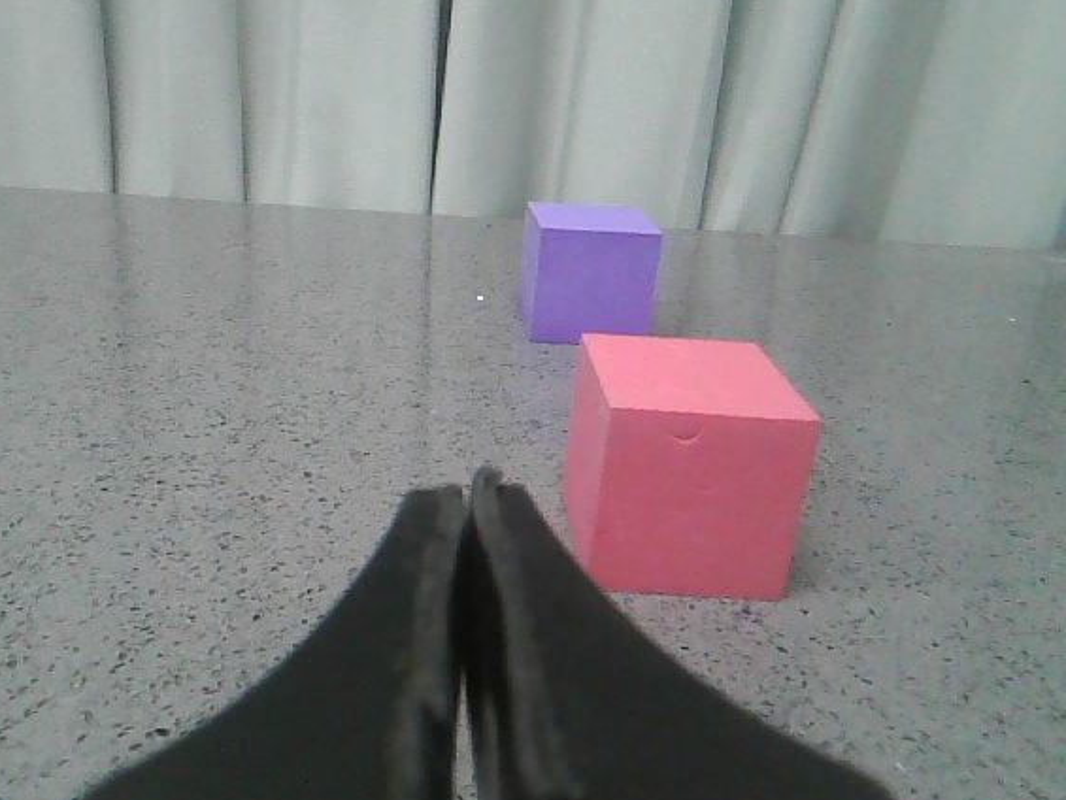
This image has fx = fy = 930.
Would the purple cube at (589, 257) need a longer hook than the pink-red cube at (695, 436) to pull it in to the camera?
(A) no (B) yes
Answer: B
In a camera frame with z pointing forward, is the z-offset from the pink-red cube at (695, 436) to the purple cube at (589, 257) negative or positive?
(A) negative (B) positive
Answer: B
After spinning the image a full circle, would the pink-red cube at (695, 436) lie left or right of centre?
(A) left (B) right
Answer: B
